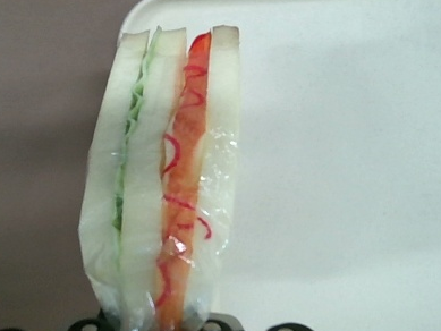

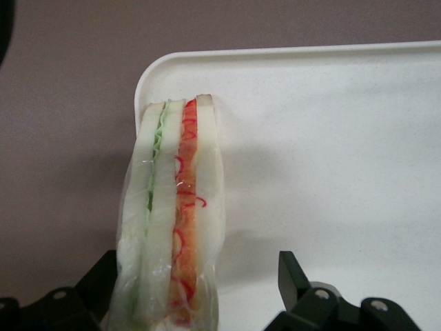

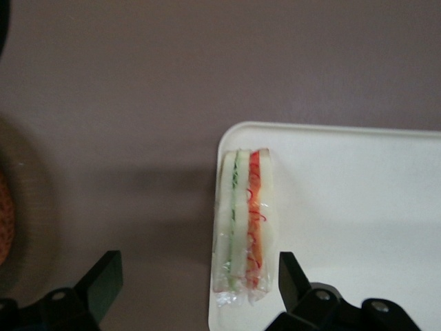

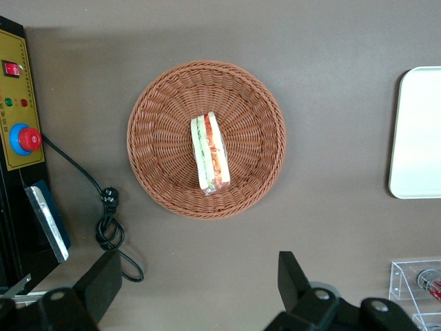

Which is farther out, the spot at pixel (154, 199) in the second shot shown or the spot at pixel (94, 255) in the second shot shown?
the spot at pixel (94, 255) in the second shot shown
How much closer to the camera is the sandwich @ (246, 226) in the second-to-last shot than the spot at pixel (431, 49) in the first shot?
4.3cm
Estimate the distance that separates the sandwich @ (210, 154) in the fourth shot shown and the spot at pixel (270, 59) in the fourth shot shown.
22.6cm
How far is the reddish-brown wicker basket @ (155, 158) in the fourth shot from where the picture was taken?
53.9cm
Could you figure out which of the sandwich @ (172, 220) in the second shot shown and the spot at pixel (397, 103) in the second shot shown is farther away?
the spot at pixel (397, 103) in the second shot shown
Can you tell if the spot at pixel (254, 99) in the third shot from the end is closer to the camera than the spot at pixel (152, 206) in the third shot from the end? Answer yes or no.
no
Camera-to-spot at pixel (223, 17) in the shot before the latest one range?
28.7cm
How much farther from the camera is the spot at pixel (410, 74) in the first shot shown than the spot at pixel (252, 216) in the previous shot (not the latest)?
4.0cm
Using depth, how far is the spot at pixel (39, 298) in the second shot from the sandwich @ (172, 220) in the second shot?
19.4cm
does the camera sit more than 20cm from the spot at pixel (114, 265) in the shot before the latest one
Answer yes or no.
no
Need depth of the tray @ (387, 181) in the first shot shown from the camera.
29.0cm
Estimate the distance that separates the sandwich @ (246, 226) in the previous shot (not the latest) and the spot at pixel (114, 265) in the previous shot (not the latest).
11.9cm
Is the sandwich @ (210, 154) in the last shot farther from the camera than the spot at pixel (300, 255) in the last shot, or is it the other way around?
the spot at pixel (300, 255) in the last shot
